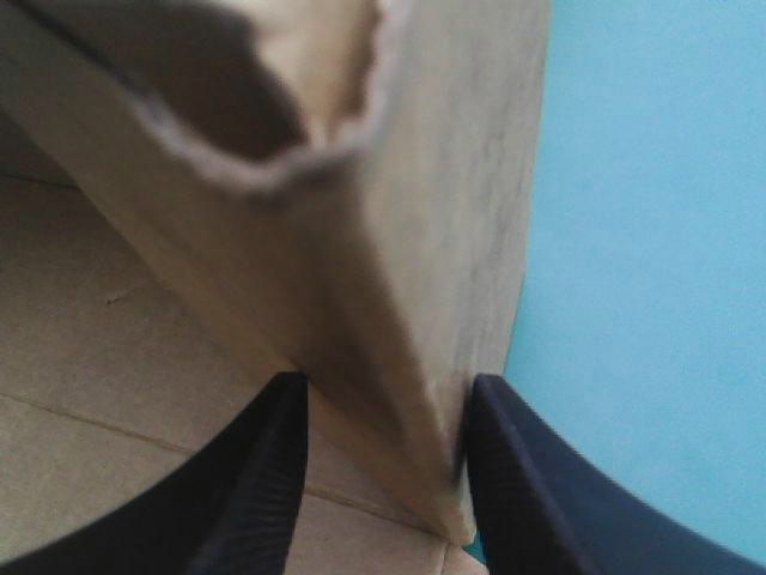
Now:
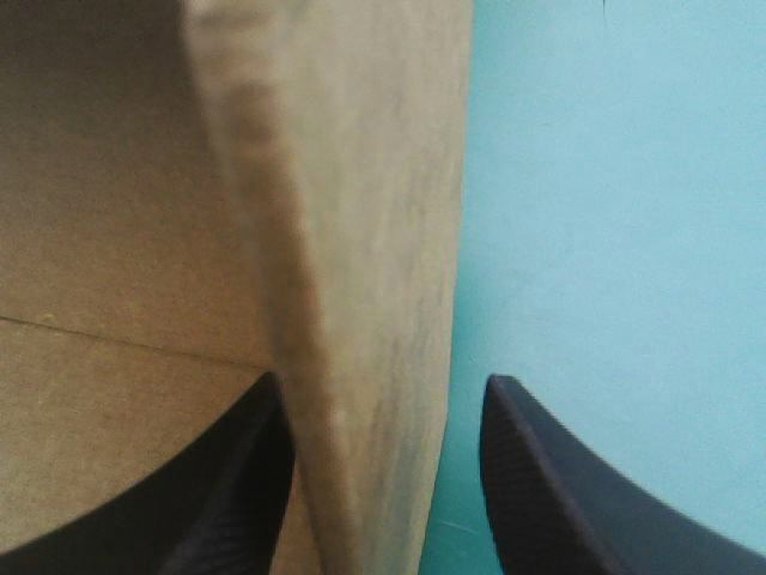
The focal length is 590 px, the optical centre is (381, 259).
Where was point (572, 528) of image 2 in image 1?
on the gripper
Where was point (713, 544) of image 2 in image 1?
on the gripper
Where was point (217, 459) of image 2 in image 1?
on the gripper
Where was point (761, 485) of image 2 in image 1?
hidden
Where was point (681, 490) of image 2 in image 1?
hidden
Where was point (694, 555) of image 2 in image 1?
on the gripper
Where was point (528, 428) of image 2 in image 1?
on the gripper
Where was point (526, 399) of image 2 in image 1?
on the gripper
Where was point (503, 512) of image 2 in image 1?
on the gripper
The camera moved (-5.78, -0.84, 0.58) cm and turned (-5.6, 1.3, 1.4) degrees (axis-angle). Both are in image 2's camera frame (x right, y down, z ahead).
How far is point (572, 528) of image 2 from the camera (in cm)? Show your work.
Match in image 1: it moves with the camera, so can't triangulate
Estimated depth: about 7.0 cm
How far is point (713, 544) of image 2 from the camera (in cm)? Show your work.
Match in image 1: it moves with the camera, so can't triangulate
Estimated depth: about 6.6 cm
